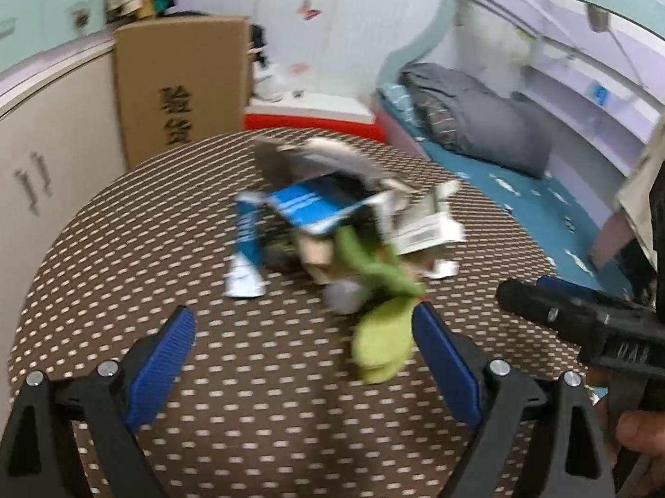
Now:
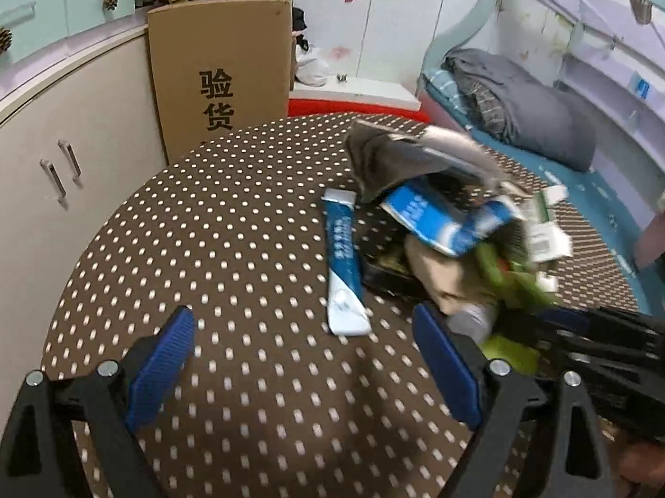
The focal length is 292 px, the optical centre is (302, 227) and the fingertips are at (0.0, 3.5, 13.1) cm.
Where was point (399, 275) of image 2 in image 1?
[285, 253]
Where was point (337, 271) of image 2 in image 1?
[240, 252]
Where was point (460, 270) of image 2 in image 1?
[332, 249]
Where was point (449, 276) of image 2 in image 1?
[321, 253]
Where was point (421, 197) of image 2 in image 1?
[316, 194]
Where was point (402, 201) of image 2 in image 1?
[291, 195]
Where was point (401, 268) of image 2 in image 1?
[288, 248]
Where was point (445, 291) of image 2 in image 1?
[317, 264]
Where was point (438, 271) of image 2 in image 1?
[313, 250]
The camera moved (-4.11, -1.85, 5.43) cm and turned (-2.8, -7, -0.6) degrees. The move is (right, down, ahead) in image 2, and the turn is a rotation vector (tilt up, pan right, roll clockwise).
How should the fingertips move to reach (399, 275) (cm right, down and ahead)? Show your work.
Same point in image 1: (285, 253)
Lens distortion: small
With the camera's turn undone = (285, 253) rotated by (2.8, 7, 0.6) degrees = (321, 239)
Parallax in x = 321 − 399 = -78 px
Pixels from centre = 321 − 302 = 19 px
Depth = (focal length × move right − pixels from centre × move ahead) ÷ parallax = (292 × (-4.11) − 19 × 5.43) ÷ (-78) = (-1200.12 − 103.17) ÷ (-78) = -1303.29 ÷ (-78) = 16.7 cm
Right of the camera ≈ 5.9 cm
Down from the camera ≈ 2.9 cm
Offset = (right, down, depth) − fingertips = (5.9, 2.9, 16.7) − (0.0, 3.5, 13.1) = (5.9, -0.6, 3.6) cm
Would closing now pinch that exact spot? no
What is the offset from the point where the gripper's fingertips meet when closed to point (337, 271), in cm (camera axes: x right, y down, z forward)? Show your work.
Same point in image 1: (240, 252)
Lens distortion: small
With the camera's turn undone = (240, 252) rotated by (2.8, 7, 0.6) degrees = (276, 237)
Parallax in x = 276 − 337 = -61 px
Pixels from centre = 276 − 302 = -26 px
Depth = (focal length × move right − pixels from centre × move ahead) ÷ parallax = (292 × (-4.11) − (-26) × 5.43) ÷ (-61) = (-1200.12 − (-141.18)) ÷ (-61) = -1058.94 ÷ (-61) = 17.4 cm
Right of the camera = (x − centre x) × depth ÷ focal length = (337 − 302) × 17.4 ÷ 292 = 2.1 cm
Down from the camera = (y − centre y) × depth ÷ focal length = (271 − 227) × 17.4 ÷ 292 = 2.6 cm
Offset = (right, down, depth) − fingertips = (2.1, 2.6, 17.4) − (0.0, 3.5, 13.1) = (2.1, -0.9, 4.3) cm
Would closing now pinch that exact spot? no
